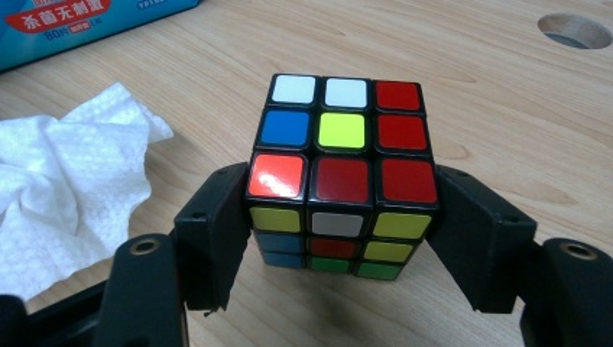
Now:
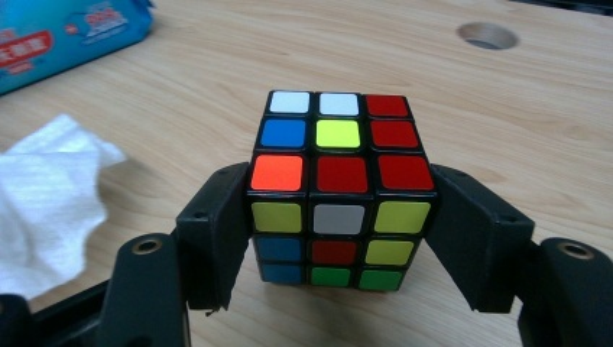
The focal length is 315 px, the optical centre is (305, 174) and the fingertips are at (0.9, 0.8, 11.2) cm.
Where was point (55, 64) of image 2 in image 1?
[111, 25]
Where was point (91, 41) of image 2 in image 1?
[147, 4]
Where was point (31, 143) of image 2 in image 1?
[86, 110]
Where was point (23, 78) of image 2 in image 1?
[81, 38]
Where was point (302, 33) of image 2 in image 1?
[362, 12]
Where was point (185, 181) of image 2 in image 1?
[227, 160]
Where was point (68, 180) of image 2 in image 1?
[119, 153]
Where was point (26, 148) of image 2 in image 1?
[81, 115]
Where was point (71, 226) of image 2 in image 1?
[118, 199]
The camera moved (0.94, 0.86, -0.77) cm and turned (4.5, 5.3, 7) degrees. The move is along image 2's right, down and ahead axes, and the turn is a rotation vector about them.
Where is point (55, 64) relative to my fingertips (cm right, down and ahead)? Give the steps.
Match in image 1: (111, 25)
Lens distortion: small
Without the rotation = (111, 25) rotated by (-4.5, -5.3, -7) degrees = (59, 73)
Shift in y = 73 - 64 = 9 px, too small to triangulate
Depth ≈ 22.7 cm
Right of the camera ≈ -18.2 cm
Down from the camera ≈ -8.0 cm
Offset = (right, down, depth) - fingertips = (-18.2, -8.0, 22.7) - (0.9, 0.8, 11.2) = (-19.1, -8.8, 11.5) cm
Between the fingers? no
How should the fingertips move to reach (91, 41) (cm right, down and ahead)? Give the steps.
Match in image 1: (147, 4)
Lens distortion: small
Without the rotation = (147, 4) rotated by (-4.5, -5.3, -7) degrees = (97, 49)
Shift in y = 49 - 41 = 8 px, too small to triangulate
Depth ≈ 23.5 cm
Right of the camera ≈ -16.1 cm
Down from the camera ≈ -10.1 cm
Offset = (right, down, depth) - fingertips = (-16.1, -10.1, 23.5) - (0.9, 0.8, 11.2) = (-17.0, -10.9, 12.3) cm
Between the fingers? no
